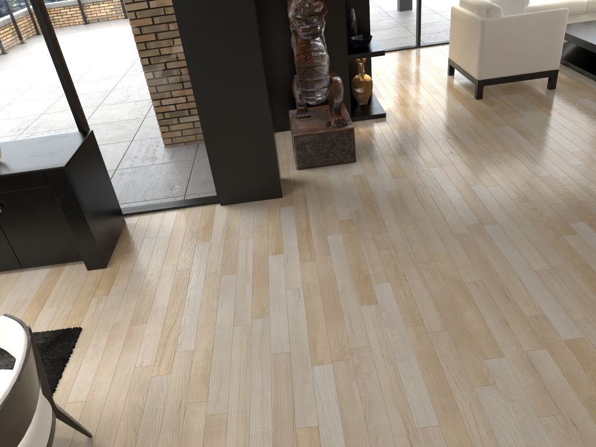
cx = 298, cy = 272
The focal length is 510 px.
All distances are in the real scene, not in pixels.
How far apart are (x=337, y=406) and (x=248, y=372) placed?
0.49 metres

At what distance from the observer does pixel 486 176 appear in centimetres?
388

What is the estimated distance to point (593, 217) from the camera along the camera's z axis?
327 cm

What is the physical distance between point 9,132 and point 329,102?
242 cm

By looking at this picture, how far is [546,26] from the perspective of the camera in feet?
16.0

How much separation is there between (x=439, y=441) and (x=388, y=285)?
3.47 ft

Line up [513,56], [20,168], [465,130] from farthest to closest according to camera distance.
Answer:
[513,56], [465,130], [20,168]

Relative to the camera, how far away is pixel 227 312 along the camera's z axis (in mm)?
2913

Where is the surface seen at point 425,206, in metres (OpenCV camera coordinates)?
(0.90, -0.47, 3.62)

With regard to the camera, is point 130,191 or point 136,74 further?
point 130,191

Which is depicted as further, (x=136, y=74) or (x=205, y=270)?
(x=136, y=74)

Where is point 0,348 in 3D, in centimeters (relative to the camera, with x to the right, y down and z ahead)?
(-166, 42, 286)

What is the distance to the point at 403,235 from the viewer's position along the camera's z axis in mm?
3353

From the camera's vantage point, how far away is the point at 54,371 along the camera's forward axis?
2.67 metres

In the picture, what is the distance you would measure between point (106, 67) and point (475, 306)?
111 inches

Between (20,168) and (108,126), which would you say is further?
(108,126)

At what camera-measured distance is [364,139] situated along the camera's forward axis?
4.74m

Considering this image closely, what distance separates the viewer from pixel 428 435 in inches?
83.0

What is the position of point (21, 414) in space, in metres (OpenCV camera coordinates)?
(-0.93, 0.48, 1.73)

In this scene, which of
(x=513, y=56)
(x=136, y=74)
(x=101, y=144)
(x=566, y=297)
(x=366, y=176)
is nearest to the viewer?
(x=566, y=297)

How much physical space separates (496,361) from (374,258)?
1040mm

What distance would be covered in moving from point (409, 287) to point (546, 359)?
81 cm

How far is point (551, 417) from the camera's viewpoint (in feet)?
6.93
